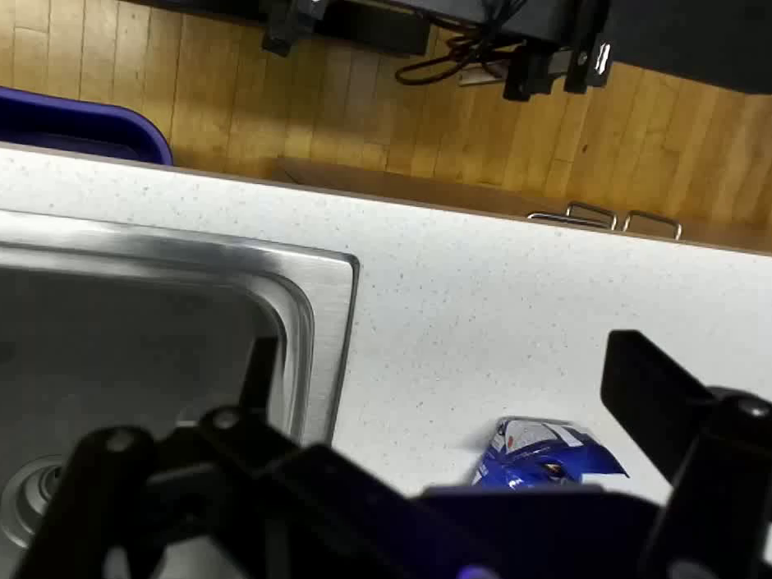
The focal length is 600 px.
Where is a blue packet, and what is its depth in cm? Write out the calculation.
Position in the image: (541, 452)
Endpoints: (484, 452), (609, 452)
Size in pixels = 609 - 484 = 125 px
True size ~ 10.2 cm
Depth = focal length * true size / size in pixels = 600 * 10.2 / 125 = 49.0 cm
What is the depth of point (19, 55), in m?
1.140
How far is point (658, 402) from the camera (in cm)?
13.4
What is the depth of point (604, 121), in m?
1.483
